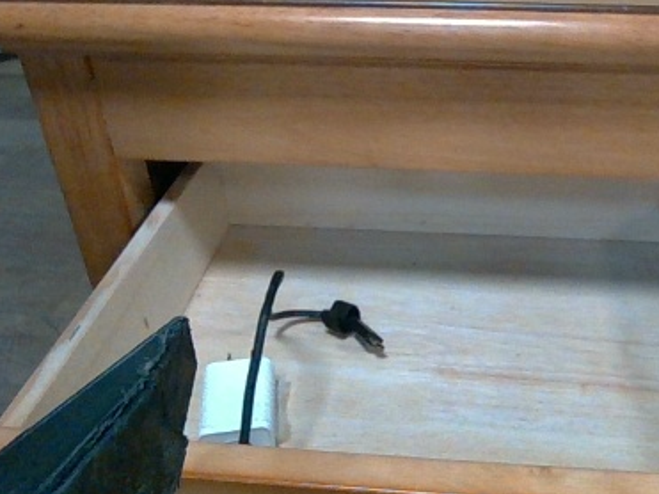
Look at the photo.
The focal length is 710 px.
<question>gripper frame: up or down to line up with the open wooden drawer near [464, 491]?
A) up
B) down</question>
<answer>B</answer>
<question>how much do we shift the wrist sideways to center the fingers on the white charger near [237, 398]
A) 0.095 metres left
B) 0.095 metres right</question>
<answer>A</answer>
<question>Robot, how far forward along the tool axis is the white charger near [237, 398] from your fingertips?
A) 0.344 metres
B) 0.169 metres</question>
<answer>B</answer>
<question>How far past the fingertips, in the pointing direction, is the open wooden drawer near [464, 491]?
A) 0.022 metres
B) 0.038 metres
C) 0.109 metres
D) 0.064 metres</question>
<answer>D</answer>
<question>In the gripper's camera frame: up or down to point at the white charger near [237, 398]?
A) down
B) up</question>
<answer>A</answer>
